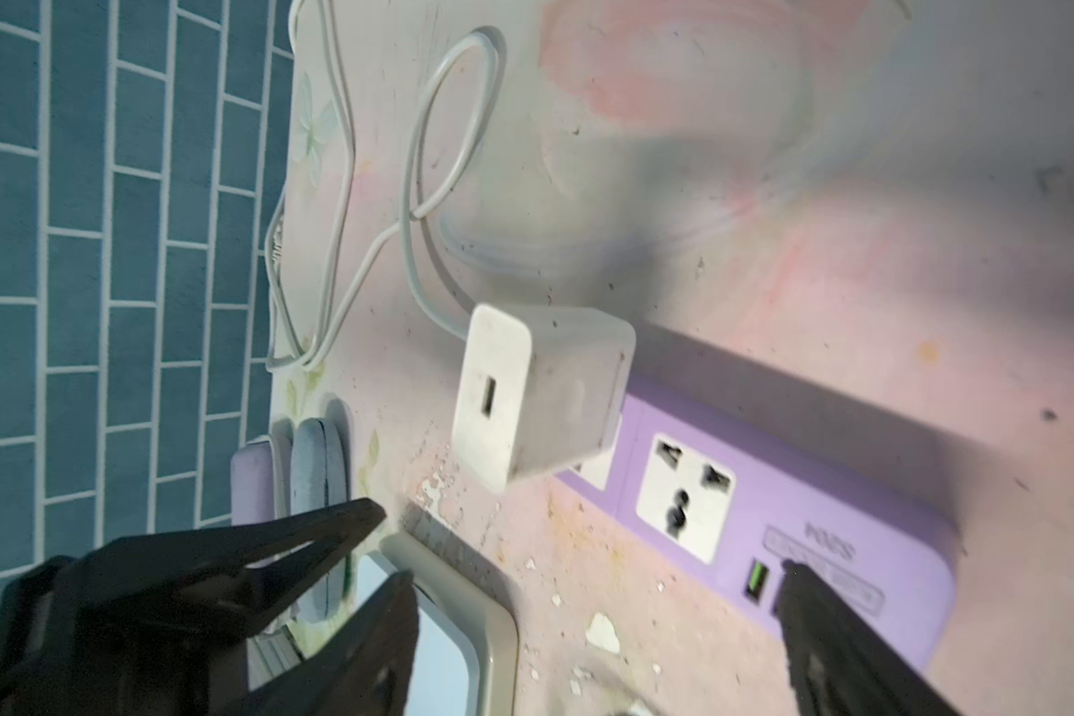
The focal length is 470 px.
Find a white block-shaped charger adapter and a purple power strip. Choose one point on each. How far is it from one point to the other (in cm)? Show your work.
White block-shaped charger adapter: pixel (547, 364), depth ≈ 14.9 cm
Purple power strip: pixel (809, 514), depth ≈ 14.8 cm
Difference across the image ≈ 9.4 cm
Depth difference = 14.9 − 14.8 = 0.1 cm
Distance = √(difference across the image² + depth difference²) = √(9.4² + 0.1²) = 9.4 cm
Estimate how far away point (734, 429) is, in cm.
17.4
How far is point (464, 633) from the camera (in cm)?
25.6
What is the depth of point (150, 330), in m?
0.499
